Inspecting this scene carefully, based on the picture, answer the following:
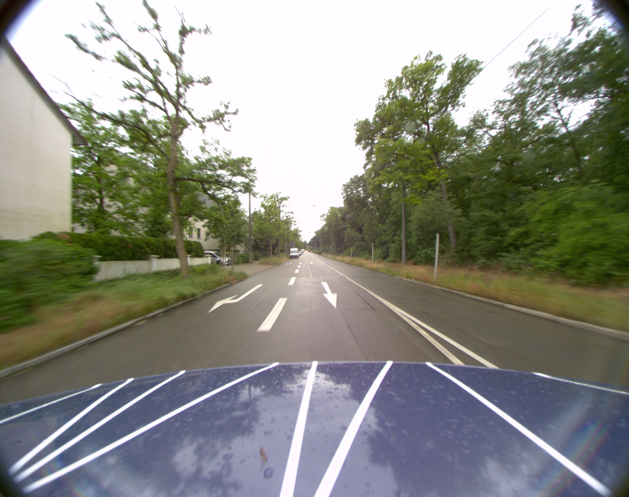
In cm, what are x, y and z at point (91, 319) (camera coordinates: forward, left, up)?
(446, 453, -138)

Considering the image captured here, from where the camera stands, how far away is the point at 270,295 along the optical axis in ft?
28.3

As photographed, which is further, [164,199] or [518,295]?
[164,199]

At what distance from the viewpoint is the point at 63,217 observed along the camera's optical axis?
1167cm

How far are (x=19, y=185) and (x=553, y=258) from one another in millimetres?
24002

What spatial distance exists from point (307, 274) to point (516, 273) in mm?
12080

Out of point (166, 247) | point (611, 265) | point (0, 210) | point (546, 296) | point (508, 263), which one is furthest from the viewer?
point (166, 247)

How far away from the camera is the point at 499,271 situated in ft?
43.3

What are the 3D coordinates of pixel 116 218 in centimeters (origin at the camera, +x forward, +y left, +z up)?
(2082, 1881, 304)

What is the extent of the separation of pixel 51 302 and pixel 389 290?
9.76 metres

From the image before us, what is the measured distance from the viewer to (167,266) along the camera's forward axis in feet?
47.2

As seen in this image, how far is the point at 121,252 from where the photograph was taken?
36.1 feet

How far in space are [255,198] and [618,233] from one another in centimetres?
1504

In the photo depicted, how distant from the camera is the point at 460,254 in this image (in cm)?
1867

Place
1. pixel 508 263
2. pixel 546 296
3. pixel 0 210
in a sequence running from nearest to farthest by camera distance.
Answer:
pixel 546 296 < pixel 0 210 < pixel 508 263

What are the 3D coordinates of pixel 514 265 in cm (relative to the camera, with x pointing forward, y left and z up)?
(1199, -1077, -77)

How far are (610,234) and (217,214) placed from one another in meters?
17.5

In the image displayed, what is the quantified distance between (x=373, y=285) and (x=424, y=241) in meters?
19.0

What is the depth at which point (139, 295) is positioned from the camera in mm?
6447

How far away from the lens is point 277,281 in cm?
1242

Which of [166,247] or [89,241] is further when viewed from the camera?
[166,247]

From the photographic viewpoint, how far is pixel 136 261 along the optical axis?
12.0 meters

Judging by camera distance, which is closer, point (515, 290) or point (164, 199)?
point (515, 290)
